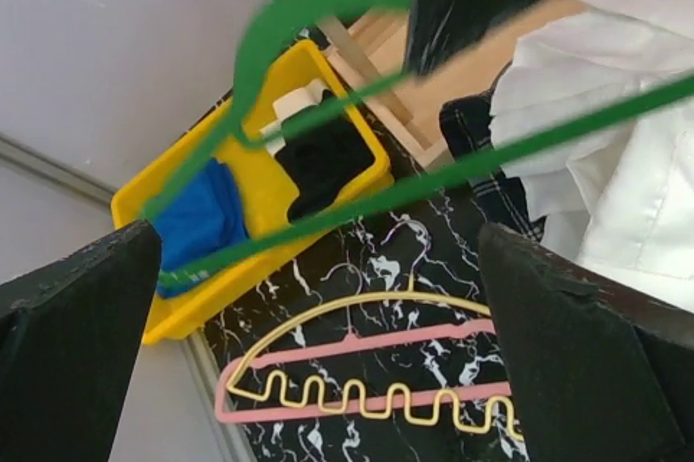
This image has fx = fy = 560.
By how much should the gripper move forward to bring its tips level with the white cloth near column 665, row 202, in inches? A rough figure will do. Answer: 4 inches from the fingertips.
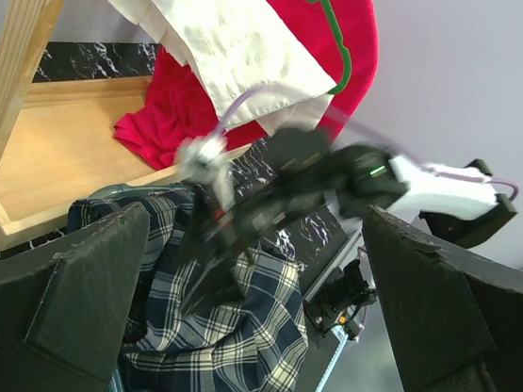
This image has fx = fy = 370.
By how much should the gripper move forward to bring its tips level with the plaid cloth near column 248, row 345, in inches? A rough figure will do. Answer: 2 inches from the fingertips.
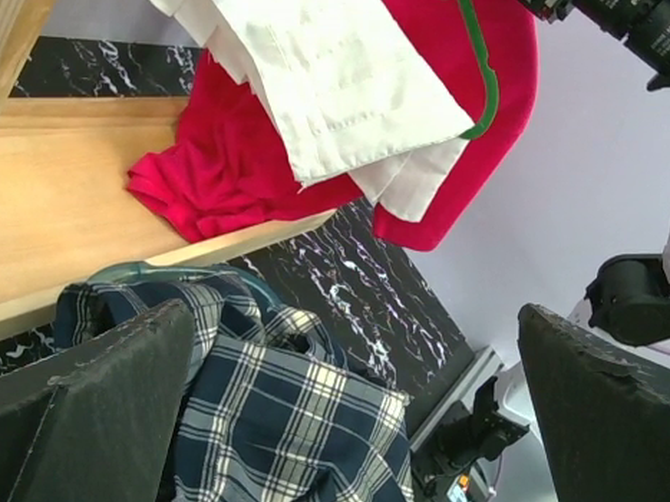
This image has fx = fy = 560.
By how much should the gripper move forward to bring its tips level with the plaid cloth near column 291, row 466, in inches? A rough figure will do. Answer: 3 inches from the fingertips.
